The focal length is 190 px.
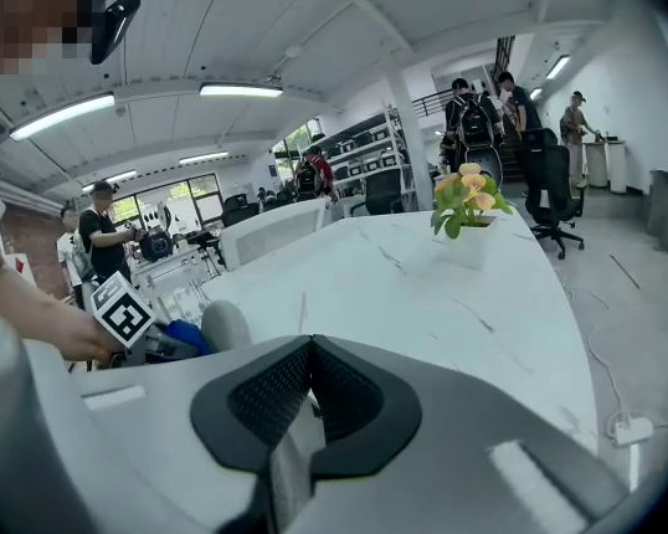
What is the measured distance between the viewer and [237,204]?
1.789 m

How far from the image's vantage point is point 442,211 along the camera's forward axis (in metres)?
0.254

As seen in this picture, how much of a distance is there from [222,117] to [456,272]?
4220 millimetres

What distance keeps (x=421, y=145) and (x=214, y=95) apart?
3306 millimetres

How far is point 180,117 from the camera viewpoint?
1.906 meters

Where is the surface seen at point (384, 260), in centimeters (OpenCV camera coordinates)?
(10.2, -1.3, 37.7)

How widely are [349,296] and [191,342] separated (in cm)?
28.8

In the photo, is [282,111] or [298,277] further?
[282,111]

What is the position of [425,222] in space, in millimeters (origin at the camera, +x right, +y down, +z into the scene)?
(279, -128, 538)

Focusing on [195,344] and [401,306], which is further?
[195,344]

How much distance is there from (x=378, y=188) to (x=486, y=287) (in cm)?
218.6

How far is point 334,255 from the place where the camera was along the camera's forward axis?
1.550ft

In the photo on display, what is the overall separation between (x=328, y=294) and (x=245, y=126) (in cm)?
465.7

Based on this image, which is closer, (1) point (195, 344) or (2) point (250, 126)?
(1) point (195, 344)

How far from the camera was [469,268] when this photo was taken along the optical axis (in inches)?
10.47

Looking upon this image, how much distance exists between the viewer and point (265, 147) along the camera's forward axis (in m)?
4.160

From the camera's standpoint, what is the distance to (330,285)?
1.103 feet

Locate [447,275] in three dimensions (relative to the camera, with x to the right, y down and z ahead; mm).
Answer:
(174, 15, 270)

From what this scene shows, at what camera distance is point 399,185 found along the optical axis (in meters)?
1.982

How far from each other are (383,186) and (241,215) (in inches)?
65.76

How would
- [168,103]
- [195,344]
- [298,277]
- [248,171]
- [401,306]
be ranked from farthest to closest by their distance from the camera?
[248,171] > [168,103] > [298,277] > [195,344] > [401,306]

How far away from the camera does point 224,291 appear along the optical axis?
0.406 m

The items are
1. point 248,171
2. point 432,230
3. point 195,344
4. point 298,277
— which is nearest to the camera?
point 195,344
